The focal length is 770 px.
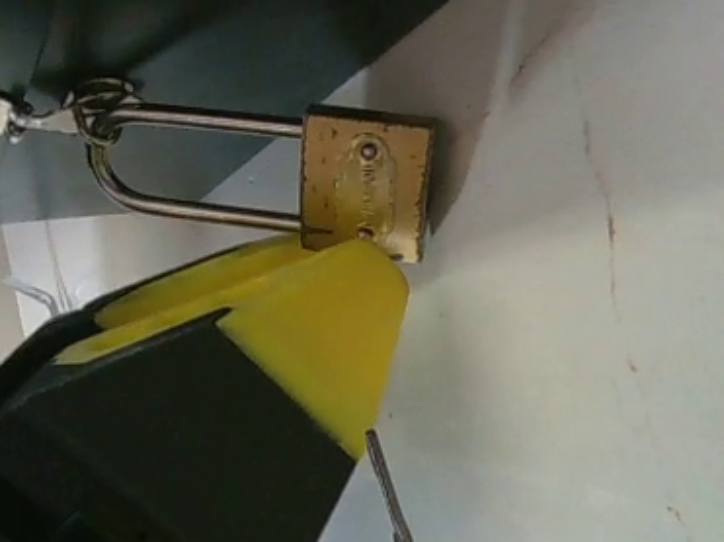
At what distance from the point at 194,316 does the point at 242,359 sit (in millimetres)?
15

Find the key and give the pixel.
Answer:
(389,492)

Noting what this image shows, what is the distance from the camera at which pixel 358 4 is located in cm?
14.5

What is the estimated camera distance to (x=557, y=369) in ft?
0.452

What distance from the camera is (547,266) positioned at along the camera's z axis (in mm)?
137

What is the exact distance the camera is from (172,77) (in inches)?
6.27

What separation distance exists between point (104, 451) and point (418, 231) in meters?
0.072

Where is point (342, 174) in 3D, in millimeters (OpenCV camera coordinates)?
(-4, -19, 155)

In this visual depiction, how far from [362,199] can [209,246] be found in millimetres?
135

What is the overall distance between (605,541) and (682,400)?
3.4 centimetres

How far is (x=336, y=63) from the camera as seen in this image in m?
0.172

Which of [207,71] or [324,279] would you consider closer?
[324,279]

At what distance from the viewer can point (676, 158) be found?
11.1 cm

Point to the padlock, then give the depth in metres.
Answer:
[365,184], 0.154 metres

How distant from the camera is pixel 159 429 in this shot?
4.88 inches

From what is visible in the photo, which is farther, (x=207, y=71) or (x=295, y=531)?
(x=207, y=71)

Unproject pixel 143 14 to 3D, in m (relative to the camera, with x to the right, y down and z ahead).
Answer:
(-0.035, -0.042, 0.131)

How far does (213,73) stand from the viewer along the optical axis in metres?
0.161

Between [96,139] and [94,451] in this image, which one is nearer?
[94,451]
